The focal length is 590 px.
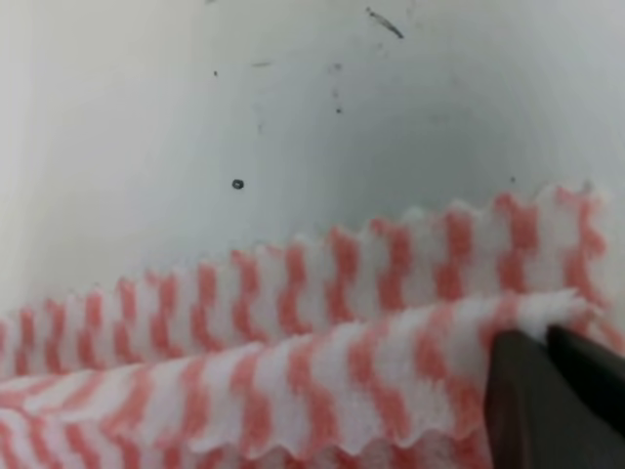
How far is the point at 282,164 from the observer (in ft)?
0.56

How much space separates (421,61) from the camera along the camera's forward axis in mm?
155

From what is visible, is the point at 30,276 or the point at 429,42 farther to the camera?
the point at 30,276

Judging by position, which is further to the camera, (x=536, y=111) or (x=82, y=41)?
(x=82, y=41)

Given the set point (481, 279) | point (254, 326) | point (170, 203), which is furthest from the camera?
point (170, 203)

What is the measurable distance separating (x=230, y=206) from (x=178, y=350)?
0.146 feet

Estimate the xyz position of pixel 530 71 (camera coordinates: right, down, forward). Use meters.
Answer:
(0.055, -0.043, 0.144)

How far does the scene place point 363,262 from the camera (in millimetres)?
150

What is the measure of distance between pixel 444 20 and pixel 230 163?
0.231 ft

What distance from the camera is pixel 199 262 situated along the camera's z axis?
177mm

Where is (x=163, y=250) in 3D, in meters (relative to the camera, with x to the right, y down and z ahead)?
(-0.043, 0.000, 0.184)

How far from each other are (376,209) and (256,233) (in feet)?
0.12

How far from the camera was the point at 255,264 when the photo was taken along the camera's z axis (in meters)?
0.16

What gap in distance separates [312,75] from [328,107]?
0.44 inches

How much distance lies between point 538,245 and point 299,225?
0.205 ft

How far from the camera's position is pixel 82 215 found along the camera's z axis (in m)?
0.20

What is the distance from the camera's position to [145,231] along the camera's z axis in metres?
0.19

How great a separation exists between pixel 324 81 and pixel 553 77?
0.06m

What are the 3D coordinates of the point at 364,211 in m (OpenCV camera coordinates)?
(0.017, -0.011, 0.157)

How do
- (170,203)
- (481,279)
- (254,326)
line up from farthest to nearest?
(170,203)
(254,326)
(481,279)

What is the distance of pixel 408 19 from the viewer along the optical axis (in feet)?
0.52

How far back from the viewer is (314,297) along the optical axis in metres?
0.15
